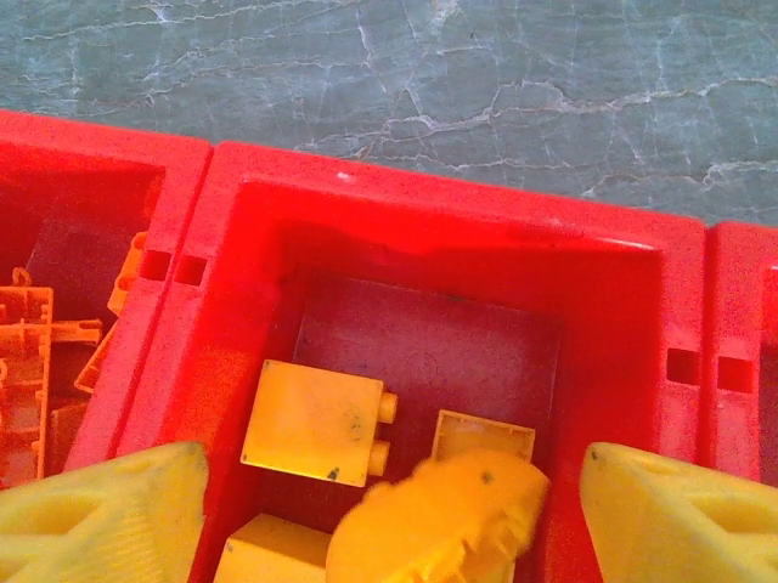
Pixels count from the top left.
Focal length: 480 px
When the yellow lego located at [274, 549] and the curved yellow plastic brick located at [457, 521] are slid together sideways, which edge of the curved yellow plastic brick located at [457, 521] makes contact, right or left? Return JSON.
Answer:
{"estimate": "left"}
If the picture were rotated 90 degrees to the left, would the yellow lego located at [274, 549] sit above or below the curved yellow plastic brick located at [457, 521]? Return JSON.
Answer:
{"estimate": "below"}
